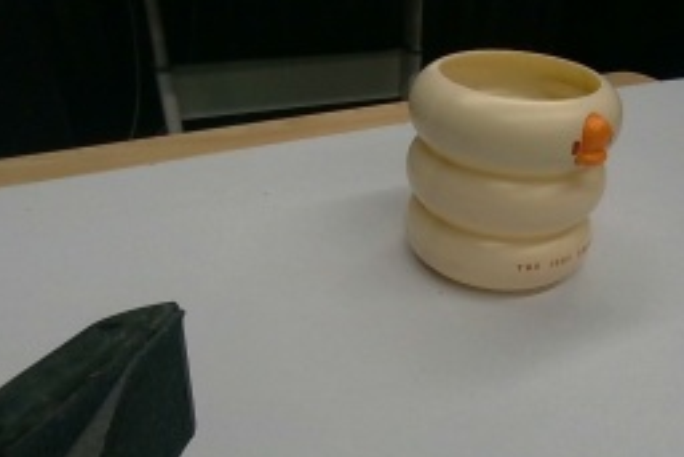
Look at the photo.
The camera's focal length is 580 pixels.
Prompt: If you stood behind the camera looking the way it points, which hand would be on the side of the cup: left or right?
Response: right

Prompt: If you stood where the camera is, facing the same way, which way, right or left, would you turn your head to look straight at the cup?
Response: right

